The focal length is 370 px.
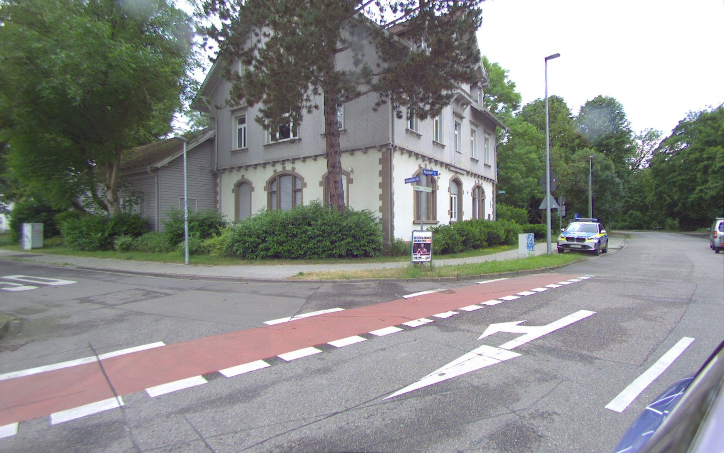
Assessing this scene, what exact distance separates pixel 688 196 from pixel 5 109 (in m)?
72.0

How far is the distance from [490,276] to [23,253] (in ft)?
78.0

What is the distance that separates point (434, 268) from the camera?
11.1 meters

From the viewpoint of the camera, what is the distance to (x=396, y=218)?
17.0m

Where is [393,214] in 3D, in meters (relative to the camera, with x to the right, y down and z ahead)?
(1.59, -0.31, 16.44)

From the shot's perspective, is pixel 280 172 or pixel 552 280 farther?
pixel 280 172

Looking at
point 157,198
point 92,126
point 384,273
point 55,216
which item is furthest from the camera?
point 55,216

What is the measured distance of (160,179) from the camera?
21448mm

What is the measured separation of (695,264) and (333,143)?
44.7 feet

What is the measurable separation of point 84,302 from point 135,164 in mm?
17103

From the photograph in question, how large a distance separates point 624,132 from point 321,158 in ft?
180

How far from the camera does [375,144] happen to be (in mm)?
16658

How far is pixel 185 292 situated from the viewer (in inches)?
349

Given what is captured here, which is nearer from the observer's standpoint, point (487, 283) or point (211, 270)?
point (487, 283)

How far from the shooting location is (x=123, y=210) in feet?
70.8

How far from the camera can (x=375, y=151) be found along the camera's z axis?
1690cm

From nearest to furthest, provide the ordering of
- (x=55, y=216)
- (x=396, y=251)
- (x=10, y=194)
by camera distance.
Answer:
(x=396, y=251) → (x=55, y=216) → (x=10, y=194)

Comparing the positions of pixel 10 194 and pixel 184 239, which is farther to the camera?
pixel 10 194

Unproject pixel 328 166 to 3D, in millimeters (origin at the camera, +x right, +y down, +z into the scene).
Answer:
(-1152, -2114, 14878)

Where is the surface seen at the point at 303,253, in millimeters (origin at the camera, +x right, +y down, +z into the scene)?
(-1999, 1131, 13949)

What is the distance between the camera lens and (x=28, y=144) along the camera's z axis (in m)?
20.4

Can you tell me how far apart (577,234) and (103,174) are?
1000 inches

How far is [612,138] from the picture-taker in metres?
54.0
